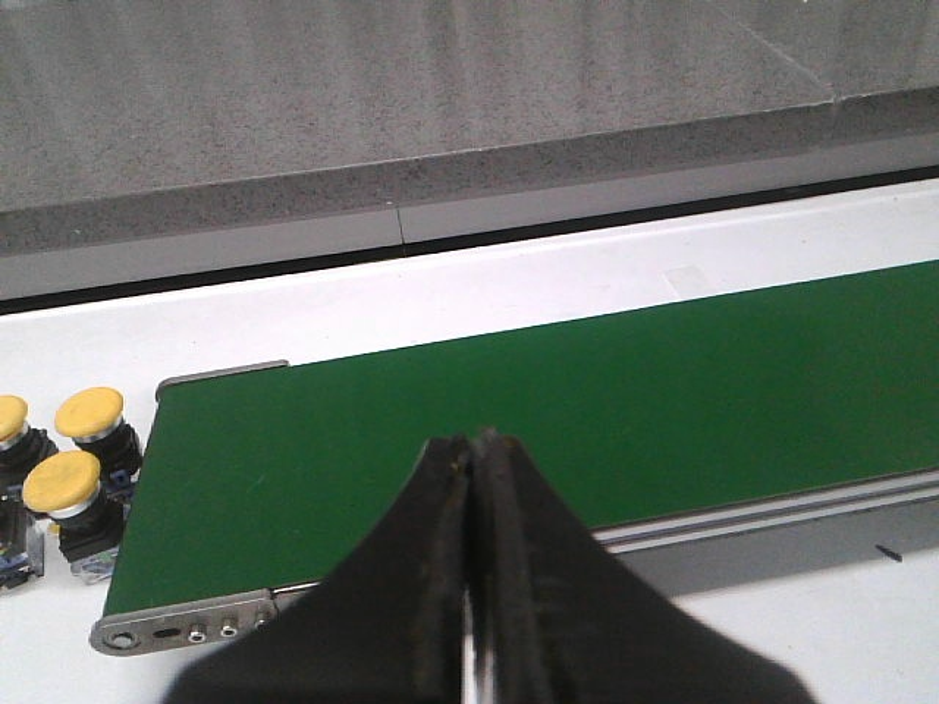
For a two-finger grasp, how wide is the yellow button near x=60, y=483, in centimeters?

Approx. 3.7cm.

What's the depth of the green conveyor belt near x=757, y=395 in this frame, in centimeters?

Approx. 39.2cm.

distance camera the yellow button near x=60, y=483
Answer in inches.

Approx. 14.8in.

